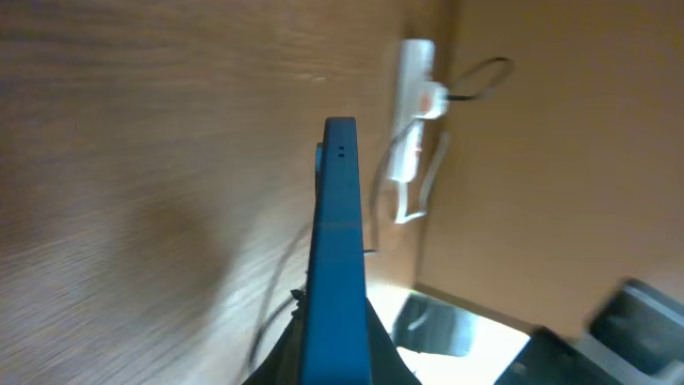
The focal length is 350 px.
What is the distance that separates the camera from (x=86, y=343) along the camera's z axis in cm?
16.0

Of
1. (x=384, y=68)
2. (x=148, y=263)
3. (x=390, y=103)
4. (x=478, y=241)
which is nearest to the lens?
(x=148, y=263)

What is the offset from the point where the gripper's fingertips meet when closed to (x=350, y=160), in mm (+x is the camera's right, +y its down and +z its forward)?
(3, -45, 23)

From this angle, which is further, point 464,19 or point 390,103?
point 464,19

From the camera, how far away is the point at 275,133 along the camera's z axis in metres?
0.259

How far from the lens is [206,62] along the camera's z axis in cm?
19.1

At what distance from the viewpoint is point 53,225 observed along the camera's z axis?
0.457ft

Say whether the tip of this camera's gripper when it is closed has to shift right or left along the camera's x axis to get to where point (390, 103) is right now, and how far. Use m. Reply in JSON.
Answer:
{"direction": "right", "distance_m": 0.067}

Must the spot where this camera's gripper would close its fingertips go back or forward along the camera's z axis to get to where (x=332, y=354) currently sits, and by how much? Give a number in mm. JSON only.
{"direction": "back", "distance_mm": 29}

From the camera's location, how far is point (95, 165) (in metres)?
0.149

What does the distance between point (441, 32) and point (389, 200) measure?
361 mm

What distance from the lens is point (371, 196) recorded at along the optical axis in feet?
1.581

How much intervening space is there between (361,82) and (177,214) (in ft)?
0.840

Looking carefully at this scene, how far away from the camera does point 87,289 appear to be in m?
0.156

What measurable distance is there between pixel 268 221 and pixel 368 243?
0.259 meters

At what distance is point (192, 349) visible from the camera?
224 millimetres

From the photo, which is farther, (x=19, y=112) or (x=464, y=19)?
(x=464, y=19)

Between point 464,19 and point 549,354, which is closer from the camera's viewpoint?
point 549,354

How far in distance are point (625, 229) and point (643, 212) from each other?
0.048 m

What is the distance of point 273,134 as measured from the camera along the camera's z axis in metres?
0.256

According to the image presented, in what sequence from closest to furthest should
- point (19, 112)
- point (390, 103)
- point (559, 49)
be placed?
point (19, 112), point (390, 103), point (559, 49)

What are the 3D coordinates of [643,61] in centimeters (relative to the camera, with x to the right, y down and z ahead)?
(58.4, -25.5, 66.6)

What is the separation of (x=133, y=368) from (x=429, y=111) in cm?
43.1

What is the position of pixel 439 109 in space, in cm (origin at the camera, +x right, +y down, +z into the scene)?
(13.9, -12.0, 49.8)

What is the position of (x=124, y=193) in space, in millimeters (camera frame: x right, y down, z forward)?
(-103, 0, 163)

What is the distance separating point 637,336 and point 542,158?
658 millimetres

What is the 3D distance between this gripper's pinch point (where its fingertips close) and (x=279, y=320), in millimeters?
243
